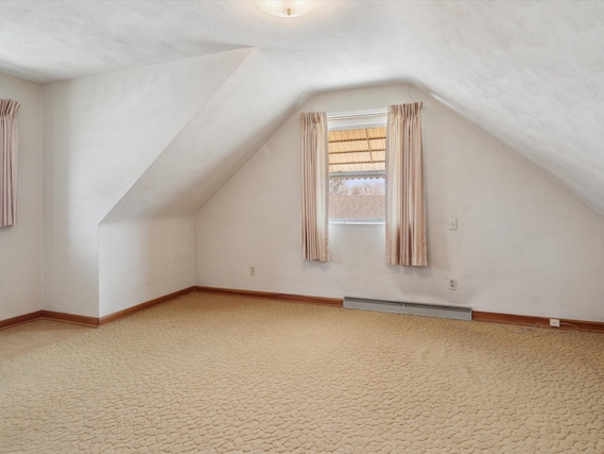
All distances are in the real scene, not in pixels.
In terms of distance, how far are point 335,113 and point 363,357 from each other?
9.03ft

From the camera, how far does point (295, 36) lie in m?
2.75

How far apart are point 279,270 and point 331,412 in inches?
101

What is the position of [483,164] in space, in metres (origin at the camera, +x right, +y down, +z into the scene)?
(1.87, -0.65, 3.71)

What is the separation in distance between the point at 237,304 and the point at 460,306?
8.34 ft

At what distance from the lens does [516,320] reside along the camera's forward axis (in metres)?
3.62

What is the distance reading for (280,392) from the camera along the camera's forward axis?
234 cm

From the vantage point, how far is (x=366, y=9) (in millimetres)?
2359

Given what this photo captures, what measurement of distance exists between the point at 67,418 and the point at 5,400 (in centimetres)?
55

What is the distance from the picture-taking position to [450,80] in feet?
9.48

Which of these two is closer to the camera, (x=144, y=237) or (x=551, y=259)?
(x=551, y=259)

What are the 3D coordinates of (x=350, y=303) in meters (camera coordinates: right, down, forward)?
(0.57, 0.89, 4.21)

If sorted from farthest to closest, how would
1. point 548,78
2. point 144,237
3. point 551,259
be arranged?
point 144,237, point 551,259, point 548,78

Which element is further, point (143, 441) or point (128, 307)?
point (128, 307)

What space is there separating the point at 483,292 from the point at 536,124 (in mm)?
1914

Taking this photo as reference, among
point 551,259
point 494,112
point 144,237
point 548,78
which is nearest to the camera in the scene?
point 548,78

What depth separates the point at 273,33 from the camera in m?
2.69

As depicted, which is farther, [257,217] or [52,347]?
[257,217]

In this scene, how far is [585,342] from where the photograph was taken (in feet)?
10.1

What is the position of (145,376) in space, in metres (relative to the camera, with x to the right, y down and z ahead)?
(-1.11, 1.07, 2.58)

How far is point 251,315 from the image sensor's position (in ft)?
13.1

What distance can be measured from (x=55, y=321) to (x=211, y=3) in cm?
354

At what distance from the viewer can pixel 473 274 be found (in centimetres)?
378
